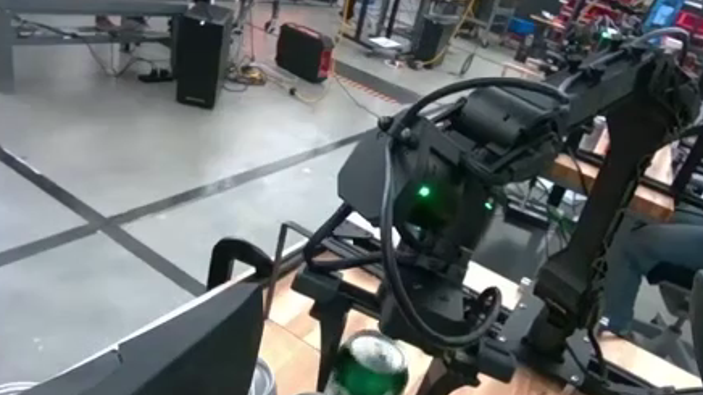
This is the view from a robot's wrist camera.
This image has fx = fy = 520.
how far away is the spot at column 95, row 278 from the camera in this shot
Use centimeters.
193.7 centimeters
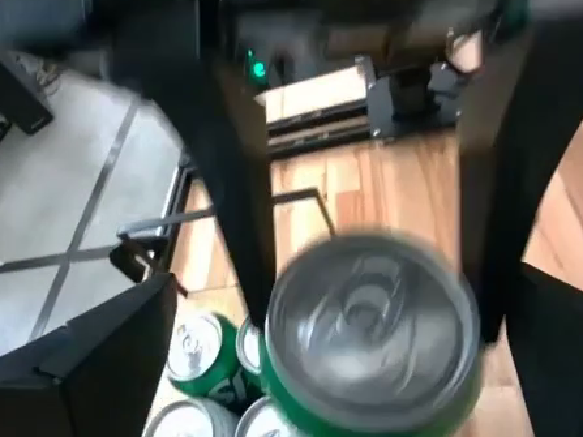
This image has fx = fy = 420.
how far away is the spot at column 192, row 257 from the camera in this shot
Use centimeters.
59.6 centimeters
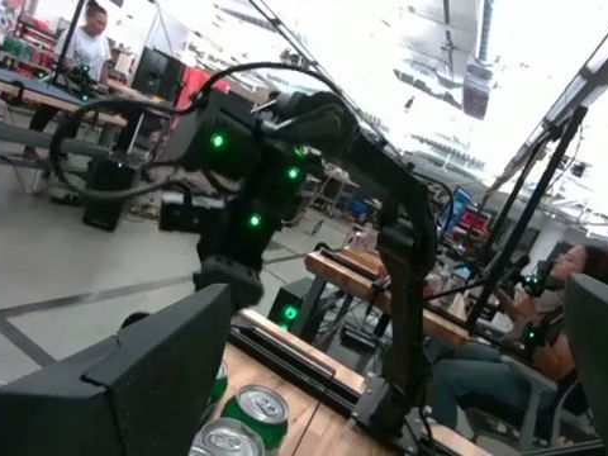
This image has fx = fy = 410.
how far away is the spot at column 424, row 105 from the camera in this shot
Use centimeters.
521.0 centimeters
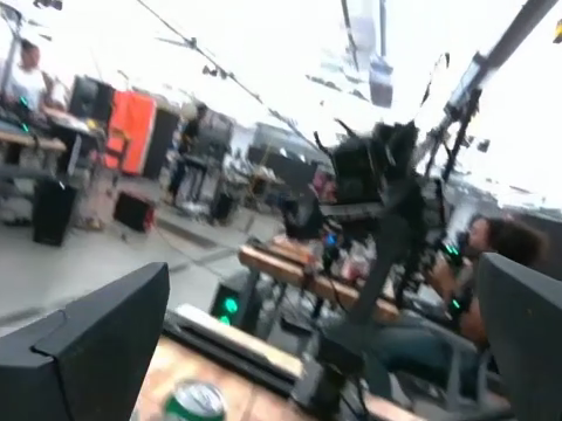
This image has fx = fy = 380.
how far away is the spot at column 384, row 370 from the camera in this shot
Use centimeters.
182.3 centimeters
